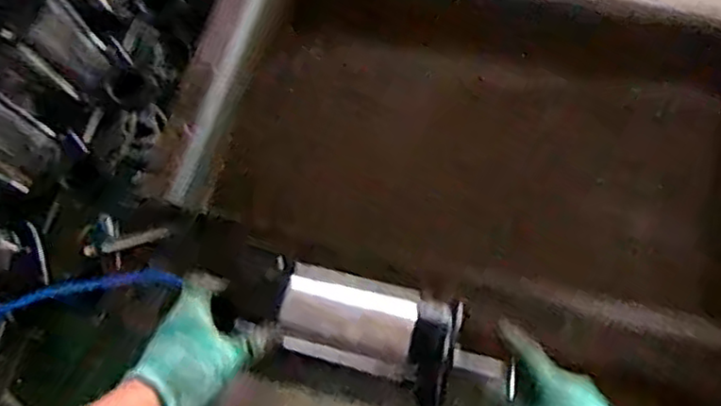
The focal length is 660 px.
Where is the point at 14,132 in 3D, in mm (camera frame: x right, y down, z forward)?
(-375, -79, 738)

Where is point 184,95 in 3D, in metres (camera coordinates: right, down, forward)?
(-0.222, -0.137, 0.838)

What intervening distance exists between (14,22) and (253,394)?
0.932 metres

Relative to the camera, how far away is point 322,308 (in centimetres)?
65.3

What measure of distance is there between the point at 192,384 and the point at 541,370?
31.2 cm

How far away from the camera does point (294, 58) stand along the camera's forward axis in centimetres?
104.7

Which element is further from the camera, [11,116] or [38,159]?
[38,159]

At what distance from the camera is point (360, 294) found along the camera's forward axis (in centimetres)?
67.7

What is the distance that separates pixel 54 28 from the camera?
2.452 ft

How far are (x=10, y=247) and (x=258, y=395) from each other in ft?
2.524

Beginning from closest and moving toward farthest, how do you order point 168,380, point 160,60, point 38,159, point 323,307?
point 168,380, point 323,307, point 38,159, point 160,60

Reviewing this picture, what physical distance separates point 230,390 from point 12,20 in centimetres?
90.6

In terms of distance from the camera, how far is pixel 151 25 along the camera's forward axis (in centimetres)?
91.5

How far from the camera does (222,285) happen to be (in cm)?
65.7

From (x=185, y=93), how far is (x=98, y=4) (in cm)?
15.5

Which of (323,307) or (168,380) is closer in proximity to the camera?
(168,380)

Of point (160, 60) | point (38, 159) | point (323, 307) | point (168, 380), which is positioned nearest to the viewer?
point (168, 380)

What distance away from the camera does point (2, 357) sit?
78.2cm

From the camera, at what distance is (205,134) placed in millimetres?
859

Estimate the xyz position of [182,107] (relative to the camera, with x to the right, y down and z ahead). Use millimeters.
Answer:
(-223, -123, 837)

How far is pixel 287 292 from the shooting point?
66.1 centimetres

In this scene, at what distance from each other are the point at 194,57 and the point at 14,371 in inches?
16.53

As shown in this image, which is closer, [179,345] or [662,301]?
[179,345]
